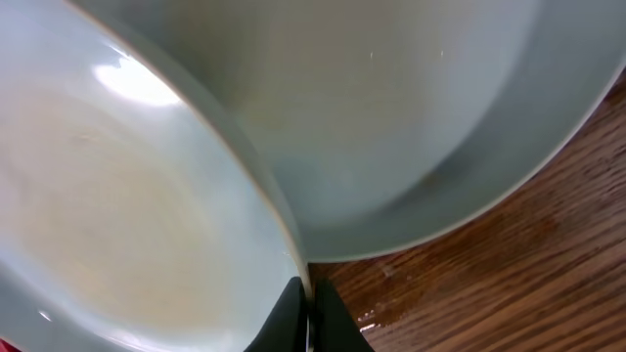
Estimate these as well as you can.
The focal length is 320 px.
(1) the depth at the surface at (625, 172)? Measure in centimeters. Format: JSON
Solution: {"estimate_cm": 9.5}
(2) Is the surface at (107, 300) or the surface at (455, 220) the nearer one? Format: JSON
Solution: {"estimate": "surface at (455, 220)"}
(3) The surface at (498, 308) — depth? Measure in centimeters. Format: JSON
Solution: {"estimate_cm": 11.1}
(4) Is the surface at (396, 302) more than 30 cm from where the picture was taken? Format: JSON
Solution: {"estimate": false}
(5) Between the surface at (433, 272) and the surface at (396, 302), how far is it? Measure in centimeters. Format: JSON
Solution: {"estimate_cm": 1.9}
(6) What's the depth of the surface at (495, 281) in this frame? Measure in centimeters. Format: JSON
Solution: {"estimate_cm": 11.0}
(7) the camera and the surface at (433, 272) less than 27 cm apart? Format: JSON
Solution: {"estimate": true}
